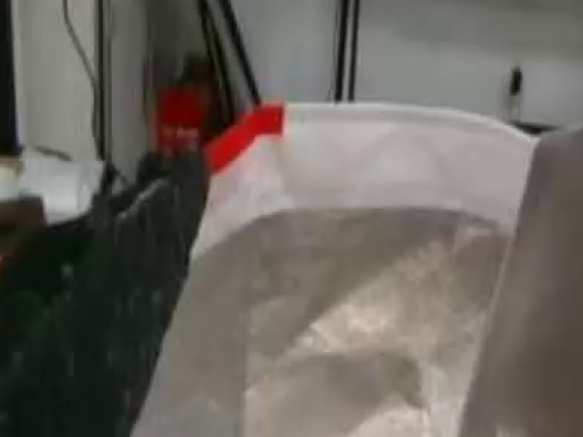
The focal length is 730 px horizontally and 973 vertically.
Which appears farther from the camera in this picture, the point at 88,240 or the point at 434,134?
the point at 434,134

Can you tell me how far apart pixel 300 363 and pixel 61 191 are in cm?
104.9

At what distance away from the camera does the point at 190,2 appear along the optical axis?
2972 mm

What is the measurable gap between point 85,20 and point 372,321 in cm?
169.3

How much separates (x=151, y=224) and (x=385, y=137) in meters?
0.163

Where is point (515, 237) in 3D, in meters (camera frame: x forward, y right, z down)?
(0.285, 0.090, 0.006)

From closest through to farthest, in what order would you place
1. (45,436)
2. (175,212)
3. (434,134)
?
(45,436), (175,212), (434,134)

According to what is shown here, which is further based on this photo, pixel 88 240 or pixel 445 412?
pixel 445 412

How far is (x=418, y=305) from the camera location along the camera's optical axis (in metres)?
0.299

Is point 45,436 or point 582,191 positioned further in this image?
point 582,191

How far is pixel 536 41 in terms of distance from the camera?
2.882 m

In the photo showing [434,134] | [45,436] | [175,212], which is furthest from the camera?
[434,134]

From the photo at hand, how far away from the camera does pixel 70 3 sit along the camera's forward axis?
184.7 centimetres

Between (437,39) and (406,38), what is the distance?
0.129m

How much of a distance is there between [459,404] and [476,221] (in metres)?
0.071

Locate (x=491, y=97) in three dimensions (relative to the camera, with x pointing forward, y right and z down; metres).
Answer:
(2.950, 0.835, -0.379)

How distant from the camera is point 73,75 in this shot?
1.876m

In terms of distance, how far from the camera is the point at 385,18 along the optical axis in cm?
289.0

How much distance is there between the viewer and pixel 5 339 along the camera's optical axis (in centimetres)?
8.8

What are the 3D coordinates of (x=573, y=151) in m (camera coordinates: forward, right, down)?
(0.270, 0.110, -0.019)

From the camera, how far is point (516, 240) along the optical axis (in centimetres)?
29.0

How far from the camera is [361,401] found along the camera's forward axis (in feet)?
1.023
